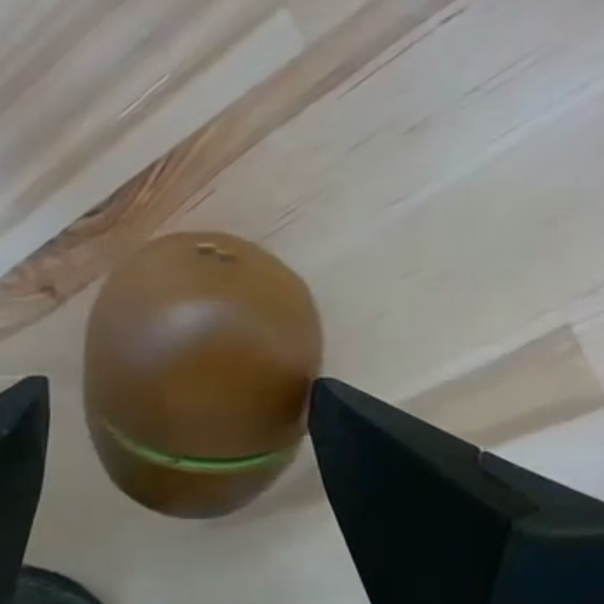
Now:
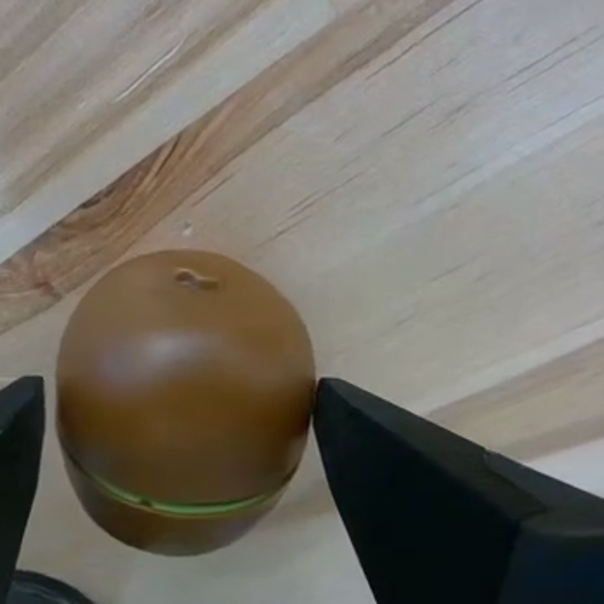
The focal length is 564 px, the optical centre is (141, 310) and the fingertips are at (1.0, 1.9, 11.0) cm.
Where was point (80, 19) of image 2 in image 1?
[81, 51]
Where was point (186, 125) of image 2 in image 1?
[177, 143]
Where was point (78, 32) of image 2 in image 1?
[80, 61]
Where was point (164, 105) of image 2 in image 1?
[155, 125]
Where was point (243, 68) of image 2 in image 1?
[225, 93]
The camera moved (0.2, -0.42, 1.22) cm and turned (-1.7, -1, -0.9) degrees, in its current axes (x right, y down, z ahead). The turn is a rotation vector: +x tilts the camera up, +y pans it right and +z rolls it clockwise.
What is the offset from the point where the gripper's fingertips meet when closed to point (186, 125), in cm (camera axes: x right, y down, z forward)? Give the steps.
Match in image 1: (177, 143)
Lens distortion: small
With the camera's turn undone = (177, 143) rotated by (1.7, 1, 0.9) degrees = (190, 125)
Shift in x = 190 − 186 = 4 px, too small to triangulate
Estimated depth ≈ 11.4 cm
Right of the camera = (x − centre x) × depth ÷ focal length = (186 − 141) × 11.4 ÷ 564 = 0.9 cm
Down from the camera = (y − centre y) × depth ÷ focal length = (125 − 310) × 11.4 ÷ 564 = -3.7 cm
Offset = (right, down, depth) − fingertips = (0.9, -3.7, 11.4) − (1.0, 1.9, 11.0) = (-0.1, -5.6, 0.4) cm
Between the fingers? no
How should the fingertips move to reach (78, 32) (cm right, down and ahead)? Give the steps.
Match in image 1: (80, 61)
Lens distortion: small
With the camera's turn undone = (80, 61) rotated by (1.7, 1, 0.9) degrees = (93, 40)
Shift in x = 93 − 78 = 15 px
Pixels from centre = 93 − 141 = -48 px
Depth = (focal length × move right − pixels from centre × move ahead) ÷ shift = (564 × 0.2 − (-48) × 1.22) ÷ 15 = (112.8 − (-58.56)) ÷ 15 = 171.36 ÷ 15 = 11.4 cm
Right of the camera = (x − centre x) × depth ÷ focal length = (78 − 141) × 11.4 ÷ 564 = -1.3 cm
Down from the camera = (y − centre y) × depth ÷ focal length = (32 − 310) × 11.4 ÷ 564 = -5.6 cm
Offset = (right, down, depth) − fingertips = (-1.3, -5.6, 11.4) − (1.0, 1.9, 11.0) = (-2.3, -7.5, 0.4) cm
Between the fingers? no
